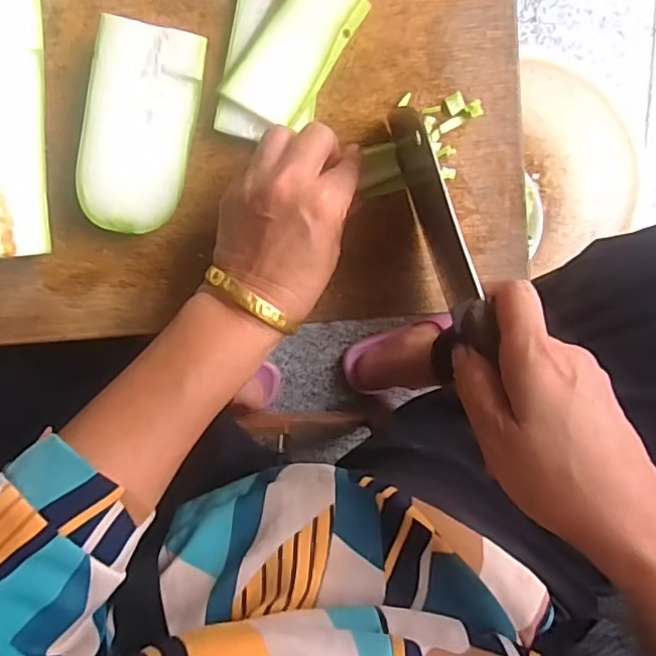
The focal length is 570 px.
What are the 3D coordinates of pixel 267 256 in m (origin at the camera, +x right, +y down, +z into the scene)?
(-0.032, -0.038, 0.294)

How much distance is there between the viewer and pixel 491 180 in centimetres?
36.7

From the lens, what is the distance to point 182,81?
326 millimetres

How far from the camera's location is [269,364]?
0.74 m

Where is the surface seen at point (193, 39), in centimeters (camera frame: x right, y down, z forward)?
(-7.9, -17.0, 32.1)

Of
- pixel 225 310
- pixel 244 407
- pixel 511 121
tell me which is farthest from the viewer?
pixel 244 407

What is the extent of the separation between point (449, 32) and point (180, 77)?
172mm

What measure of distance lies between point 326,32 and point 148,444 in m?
0.25

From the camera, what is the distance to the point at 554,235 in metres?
0.77

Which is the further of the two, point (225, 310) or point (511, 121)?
point (511, 121)

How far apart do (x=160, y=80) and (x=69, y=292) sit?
0.469 ft

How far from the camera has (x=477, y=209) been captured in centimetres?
36.7

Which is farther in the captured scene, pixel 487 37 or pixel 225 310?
pixel 487 37

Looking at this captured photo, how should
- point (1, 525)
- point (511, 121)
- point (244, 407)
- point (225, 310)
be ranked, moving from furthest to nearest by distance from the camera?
1. point (244, 407)
2. point (511, 121)
3. point (225, 310)
4. point (1, 525)

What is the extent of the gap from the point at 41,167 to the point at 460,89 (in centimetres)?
26.2

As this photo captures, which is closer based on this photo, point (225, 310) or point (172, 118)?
point (225, 310)

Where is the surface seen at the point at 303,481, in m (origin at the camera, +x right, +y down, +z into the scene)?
(-0.014, 0.085, 0.330)

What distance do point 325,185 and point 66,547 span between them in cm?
20.7

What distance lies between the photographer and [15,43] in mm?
306

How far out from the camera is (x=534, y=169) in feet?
2.45

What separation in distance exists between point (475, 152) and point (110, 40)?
0.23m

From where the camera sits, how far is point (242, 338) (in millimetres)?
294

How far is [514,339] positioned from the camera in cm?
26.5
